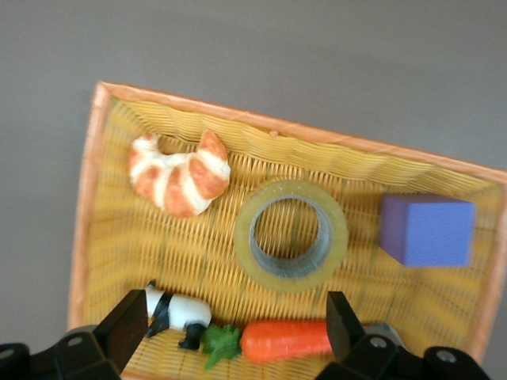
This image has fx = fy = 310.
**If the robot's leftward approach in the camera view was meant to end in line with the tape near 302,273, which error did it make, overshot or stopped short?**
overshot

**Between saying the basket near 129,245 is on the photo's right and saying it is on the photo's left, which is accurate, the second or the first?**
the second

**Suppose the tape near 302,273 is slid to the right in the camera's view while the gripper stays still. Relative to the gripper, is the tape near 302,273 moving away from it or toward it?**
away from it

